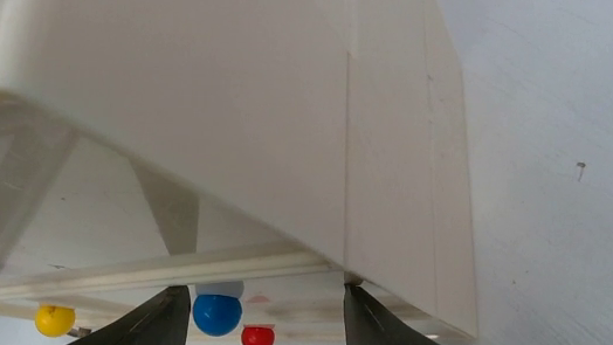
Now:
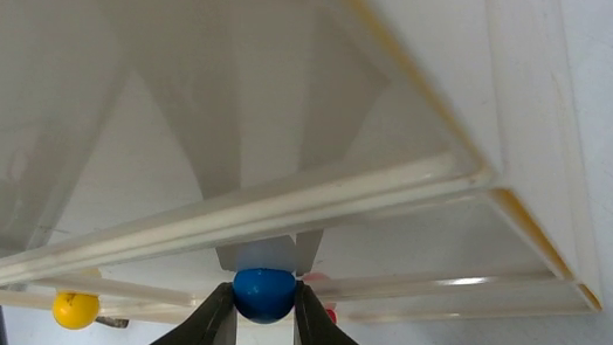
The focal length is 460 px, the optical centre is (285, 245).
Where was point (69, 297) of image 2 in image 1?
[50, 310]
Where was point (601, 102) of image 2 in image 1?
[487, 176]
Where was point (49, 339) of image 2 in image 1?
out of view
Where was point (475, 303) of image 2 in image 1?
hidden
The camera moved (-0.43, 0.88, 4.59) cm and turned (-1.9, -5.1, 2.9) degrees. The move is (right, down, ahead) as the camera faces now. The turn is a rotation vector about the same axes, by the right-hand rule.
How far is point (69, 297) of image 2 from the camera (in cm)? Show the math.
Same point in image 1: (50, 310)
Lens distortion: small
With the camera's turn undone = (50, 310) rotated by (1.9, 5.1, -2.9) degrees = (103, 303)
Parallax in x = 103 - 69 = 34 px
Pixels from centre = 103 - 285 = -182 px
Depth = (focal length * move right - pixels from centre * move ahead) / parallax = (460 * (-0.43) - (-182) * 4.59) / 34 = (-197.8 - (-835.38)) / 34 = 637.58 / 34 = 18.8 cm
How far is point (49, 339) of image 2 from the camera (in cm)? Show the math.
Same point in image 1: out of view, so can't triangulate
Depth by eye ~ 45.2 cm
